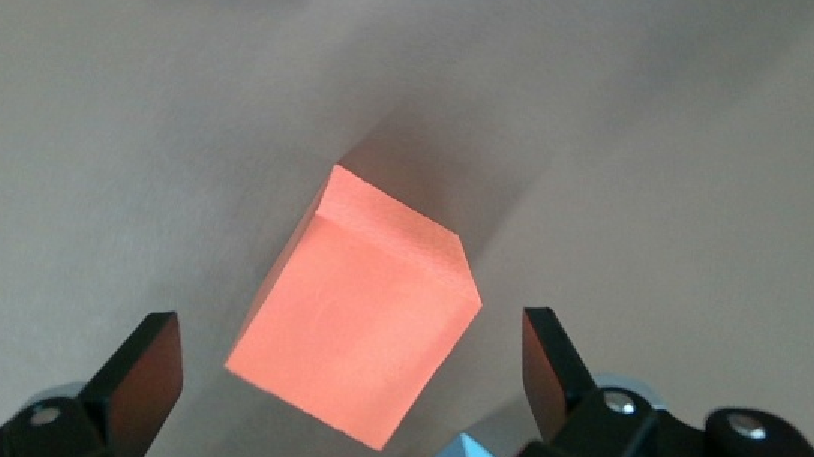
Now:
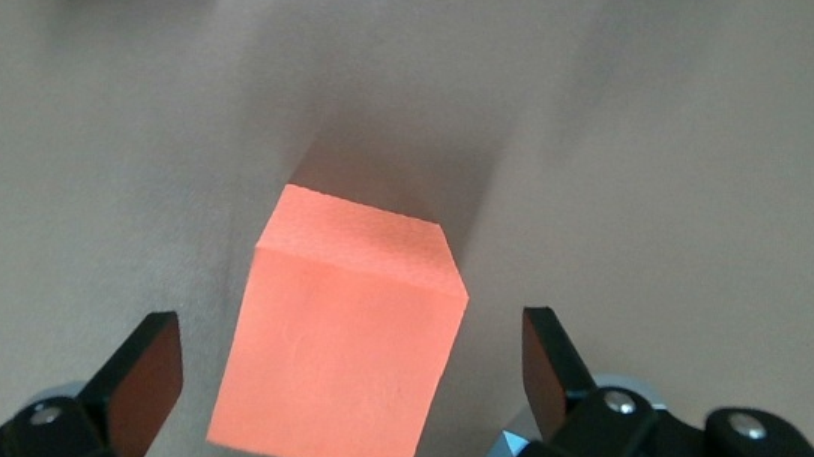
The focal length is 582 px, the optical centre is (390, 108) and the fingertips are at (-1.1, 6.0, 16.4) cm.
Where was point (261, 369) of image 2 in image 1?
[288, 319]
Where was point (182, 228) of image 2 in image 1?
[232, 177]
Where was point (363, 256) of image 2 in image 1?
[398, 246]
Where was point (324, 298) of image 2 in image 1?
[359, 273]
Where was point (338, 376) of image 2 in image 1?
[352, 342]
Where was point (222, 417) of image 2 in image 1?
[243, 351]
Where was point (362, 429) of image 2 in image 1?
[359, 393]
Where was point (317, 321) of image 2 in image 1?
[347, 290]
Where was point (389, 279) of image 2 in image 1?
[418, 271]
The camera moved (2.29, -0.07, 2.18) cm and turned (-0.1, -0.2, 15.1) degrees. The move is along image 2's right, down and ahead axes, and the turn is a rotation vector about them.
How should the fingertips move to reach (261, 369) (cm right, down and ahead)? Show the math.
Same point in image 1: (288, 319)
Lens distortion: small
Corrected for the turn = (288, 319) rotated by (0.1, 0.2, -15.1) degrees = (348, 337)
Disparity in x = 348 - 261 = 87 px
Pixels from centre = 348 - 390 = -42 px
Depth = (focal length * move right - pixels from centre * move ahead) / disparity = (582 * 2.29 - (-42) * 2.18) / 87 = (1332.78 - (-91.56)) / 87 = 1424.34 / 87 = 16.4 cm
Right of the camera = (x - centre x) * depth / focal length = (261 - 390) * 16.4 / 582 = -3.6 cm
Down from the camera = (y - centre y) * depth / focal length = (369 - 108) * 16.4 / 582 = 7.4 cm
Offset = (right, down, depth) - fingertips = (-3.6, 7.4, 16.4) - (-1.1, 6.0, 16.4) = (-2.5, 1.4, 0.0) cm
Between the fingers? maybe
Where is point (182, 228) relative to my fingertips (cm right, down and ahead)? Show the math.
Same point in image 1: (232, 177)
Lens distortion: small
Corrected for the turn = (232, 177) rotated by (0.1, 0.2, -15.1) degrees = (257, 214)
Disparity in x = 257 - 182 = 75 px
Pixels from centre = 257 - 390 = -133 px
Depth = (focal length * move right - pixels from centre * move ahead) / disparity = (582 * 2.29 - (-133) * 2.18) / 75 = (1332.78 - (-289.94)) / 75 = 1622.72 / 75 = 21.6 cm
Right of the camera = (x - centre x) * depth / focal length = (182 - 390) * 21.6 / 582 = -7.7 cm
Down from the camera = (y - centre y) * depth / focal length = (228 - 108) * 21.6 / 582 = 4.5 cm
Offset = (right, down, depth) - fingertips = (-7.7, 4.5, 21.6) - (-1.1, 6.0, 16.4) = (-6.6, -1.5, 5.2) cm
Between the fingers? no
